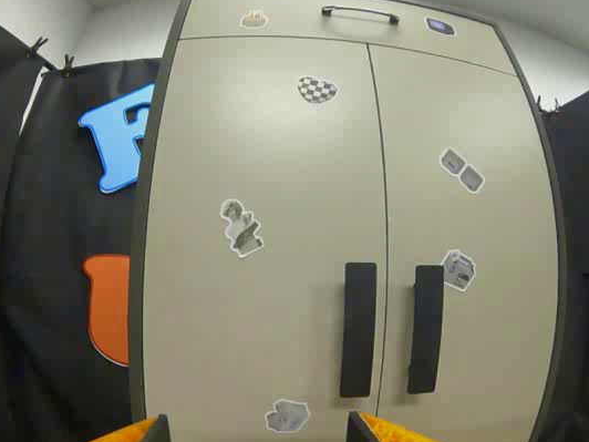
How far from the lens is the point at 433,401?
12.32 inches

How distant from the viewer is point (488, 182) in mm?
378

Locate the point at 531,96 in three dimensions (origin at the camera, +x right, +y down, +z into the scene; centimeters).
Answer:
(35.5, -22.5, 41.4)

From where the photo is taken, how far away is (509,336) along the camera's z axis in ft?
1.108

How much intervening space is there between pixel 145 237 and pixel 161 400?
0.190 m

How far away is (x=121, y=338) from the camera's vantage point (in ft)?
2.366

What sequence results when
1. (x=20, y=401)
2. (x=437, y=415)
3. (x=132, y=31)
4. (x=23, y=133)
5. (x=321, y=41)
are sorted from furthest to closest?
(x=132, y=31), (x=23, y=133), (x=20, y=401), (x=321, y=41), (x=437, y=415)

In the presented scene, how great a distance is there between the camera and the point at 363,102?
1.277 ft

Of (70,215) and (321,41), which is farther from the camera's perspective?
(70,215)

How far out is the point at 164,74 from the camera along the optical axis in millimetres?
379

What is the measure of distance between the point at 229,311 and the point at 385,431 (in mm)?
230

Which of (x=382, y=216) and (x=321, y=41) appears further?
(x=321, y=41)

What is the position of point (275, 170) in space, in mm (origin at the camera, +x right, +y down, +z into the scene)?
(-19, -60, 359)

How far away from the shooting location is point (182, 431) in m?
0.289

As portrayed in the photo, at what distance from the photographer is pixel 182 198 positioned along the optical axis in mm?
342

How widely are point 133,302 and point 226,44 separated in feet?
1.209

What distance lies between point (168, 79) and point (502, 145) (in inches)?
16.46

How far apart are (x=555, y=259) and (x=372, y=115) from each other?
0.301 meters

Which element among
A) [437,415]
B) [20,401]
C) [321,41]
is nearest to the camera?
[437,415]

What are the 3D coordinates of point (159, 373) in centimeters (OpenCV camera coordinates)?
(-13.3, 16.9, 30.0)

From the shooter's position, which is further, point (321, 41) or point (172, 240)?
point (321, 41)

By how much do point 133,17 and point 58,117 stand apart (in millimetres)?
896

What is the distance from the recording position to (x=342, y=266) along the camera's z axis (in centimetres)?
34.2
